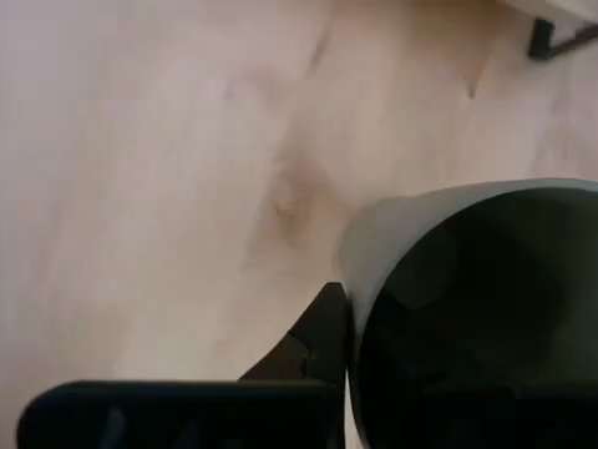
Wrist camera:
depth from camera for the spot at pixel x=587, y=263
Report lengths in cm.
That's 11.1 centimeters.
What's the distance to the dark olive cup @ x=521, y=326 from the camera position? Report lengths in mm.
Somewhere near 134 millimeters.
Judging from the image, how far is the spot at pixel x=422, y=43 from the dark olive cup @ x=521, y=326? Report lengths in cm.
Roughly 15.0 centimeters in a straight line.
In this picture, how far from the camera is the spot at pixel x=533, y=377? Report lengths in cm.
I'd say 11.8 centimeters.
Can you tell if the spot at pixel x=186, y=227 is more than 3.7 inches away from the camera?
yes
